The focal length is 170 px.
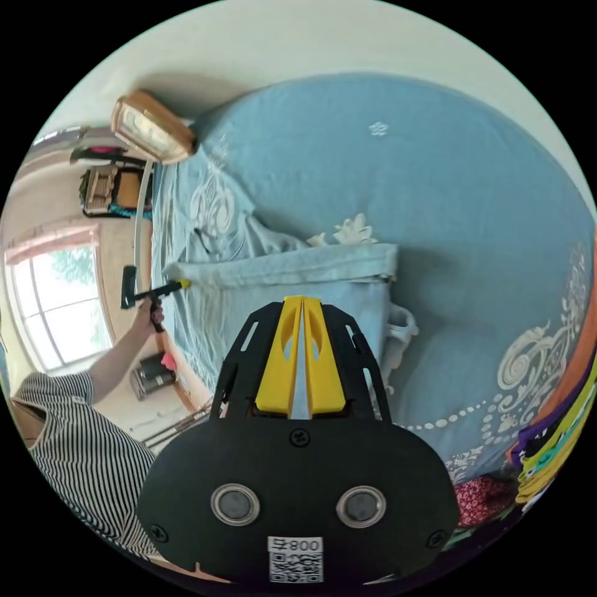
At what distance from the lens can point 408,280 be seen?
0.229m

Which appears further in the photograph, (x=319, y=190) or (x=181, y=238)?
(x=181, y=238)

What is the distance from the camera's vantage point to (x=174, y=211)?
61.7 centimetres

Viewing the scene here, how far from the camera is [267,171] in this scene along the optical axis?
31.4cm

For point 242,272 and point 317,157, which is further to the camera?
point 242,272

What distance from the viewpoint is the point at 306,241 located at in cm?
30.2

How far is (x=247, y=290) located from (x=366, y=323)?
276 mm

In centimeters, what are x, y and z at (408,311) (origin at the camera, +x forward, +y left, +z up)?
(23.7, -16.6, -1.1)

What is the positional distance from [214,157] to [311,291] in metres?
0.541

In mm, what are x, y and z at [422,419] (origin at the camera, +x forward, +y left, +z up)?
(245, -238, -225)

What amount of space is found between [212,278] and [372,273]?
0.444 metres

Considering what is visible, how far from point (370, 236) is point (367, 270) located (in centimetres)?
5.5

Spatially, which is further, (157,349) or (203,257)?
(157,349)

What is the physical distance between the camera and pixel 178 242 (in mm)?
629

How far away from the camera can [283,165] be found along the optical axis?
0.291 metres

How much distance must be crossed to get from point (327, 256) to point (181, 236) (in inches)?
26.09

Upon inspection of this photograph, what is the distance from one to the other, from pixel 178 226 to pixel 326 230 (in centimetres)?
70.8

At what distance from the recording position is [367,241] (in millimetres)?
245

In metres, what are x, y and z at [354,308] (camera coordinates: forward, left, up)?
(0.261, -0.083, -0.007)

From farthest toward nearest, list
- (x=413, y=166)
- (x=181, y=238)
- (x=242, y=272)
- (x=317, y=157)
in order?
(x=181, y=238) → (x=242, y=272) → (x=317, y=157) → (x=413, y=166)

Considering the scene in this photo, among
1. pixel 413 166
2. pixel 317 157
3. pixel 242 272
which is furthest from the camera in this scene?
pixel 242 272

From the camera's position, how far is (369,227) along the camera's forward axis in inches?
9.47

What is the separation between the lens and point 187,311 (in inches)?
23.86
